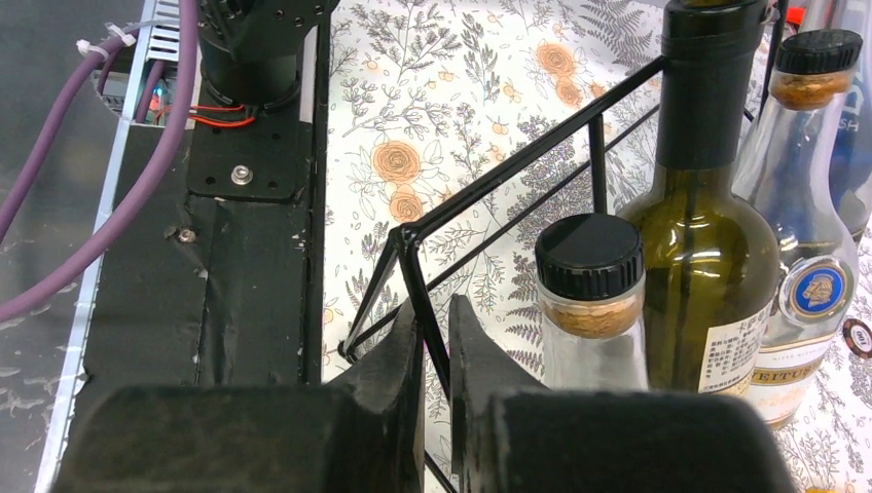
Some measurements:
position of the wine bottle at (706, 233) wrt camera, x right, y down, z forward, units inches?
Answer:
(4.1, -0.3, 6.7)
